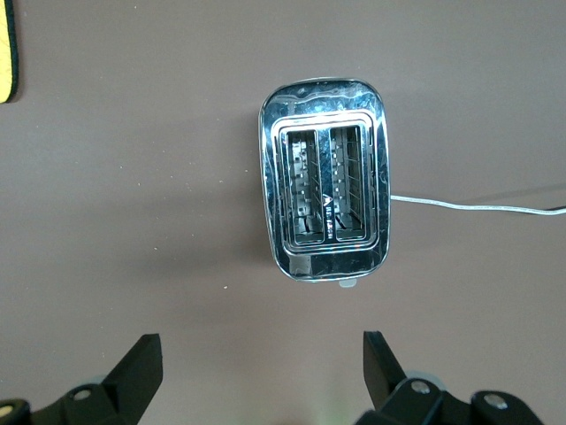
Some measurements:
I want to know the distance between the gripper fingertips and the toaster. Report lengths in m. -> about 0.278 m
